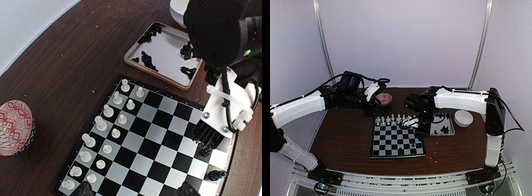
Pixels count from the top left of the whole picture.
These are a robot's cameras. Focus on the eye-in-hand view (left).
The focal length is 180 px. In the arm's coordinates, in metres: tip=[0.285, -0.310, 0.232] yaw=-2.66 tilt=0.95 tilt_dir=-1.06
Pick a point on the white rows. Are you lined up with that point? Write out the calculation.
White rows: pixel (100, 123)
Spot straight below the gripper: (139, 192)
Error right in the picture ≈ -0.066 m
Error up in the picture ≈ 0.111 m
Picture right, in the arm's axes = (cos(yaw), sin(yaw)) = (cos(-2.66), sin(-2.66)) = (-0.886, -0.463)
Picture up, in the arm's axes = (-sin(yaw), cos(yaw)) = (0.463, -0.886)
Move = error right * picture right + error up * picture up = -0.066 * (-0.886, -0.463) + 0.111 * (0.463, -0.886) = (0.110, -0.068) m
Target = tip + move = (0.285, -0.310) + (0.110, -0.068) = (0.395, -0.378) m
Distance to move = sqrt(0.110^2 + (-0.068)^2) = 0.129 m
Lined up (within 0.02 m)? 0.129 >= 0.02, so no
